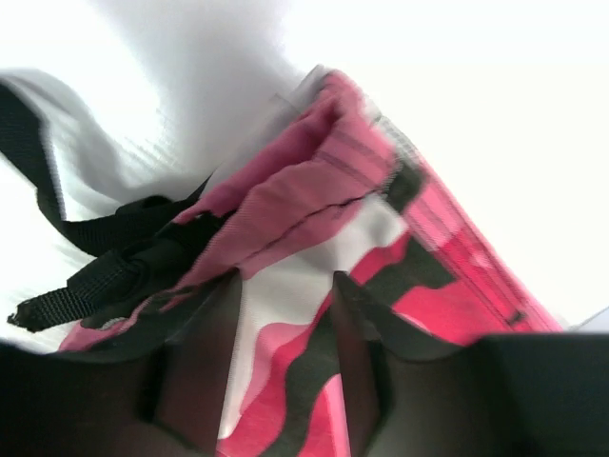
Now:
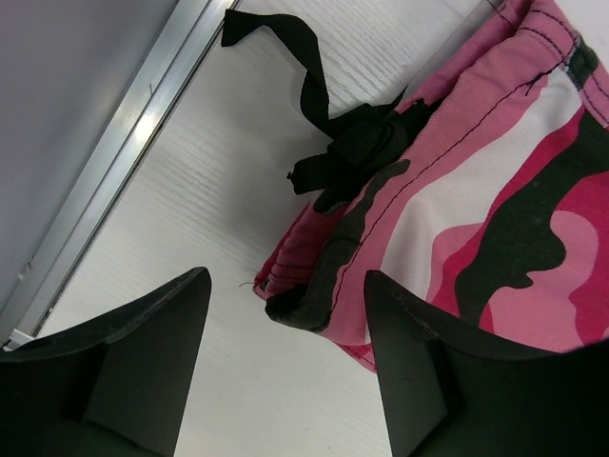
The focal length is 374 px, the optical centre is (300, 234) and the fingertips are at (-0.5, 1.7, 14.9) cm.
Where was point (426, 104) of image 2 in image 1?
[216, 216]
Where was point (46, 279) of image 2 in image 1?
out of view
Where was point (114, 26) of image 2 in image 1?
out of view
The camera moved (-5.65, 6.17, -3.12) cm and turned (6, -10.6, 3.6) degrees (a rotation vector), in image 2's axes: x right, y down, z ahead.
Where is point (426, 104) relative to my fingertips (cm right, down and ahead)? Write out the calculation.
Match in image 1: (216, 216)
Lens distortion: small
With the camera's turn undone = (216, 216) rotated by (-6, 10.6, -3.6) degrees = (287, 258)
Parallax in y = 258 − 104 = 154 px
Pixels from centre = 258 − 234 = 24 px
Depth = (focal length × move down − pixels from centre × move ahead) ÷ parallax = (374 × 6.17 − 24 × (-3.12)) ÷ 154 = (2307.58 − (-74.88)) ÷ 154 = 2382.46 ÷ 154 = 15.5 cm
Right of the camera = (x − centre x) × depth ÷ focal length = (426 − 300) × 15.5 ÷ 374 = 5.2 cm
Down from the camera = (y − centre y) × depth ÷ focal length = (104 − 234) × 15.5 ÷ 374 = -5.4 cm
From the fingertips = (right, down, depth) − fingertips = (5.2, -5.4, 15.5) − (-0.5, 1.7, 14.9) = (5.7, -7.1, 0.6) cm
Between the fingers? no
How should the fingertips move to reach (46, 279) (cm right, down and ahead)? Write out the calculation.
Match in image 1: out of view, so can't triangulate
Depth by eye ≈ 21.5 cm
Right of the camera ≈ -14.9 cm
Down from the camera ≈ 2.6 cm
From the fingertips = (right, down, depth) − fingertips = (-14.9, 2.6, 21.5) − (-0.5, 1.7, 14.9) = (-14.4, 0.9, 6.6) cm
Between the fingers? no
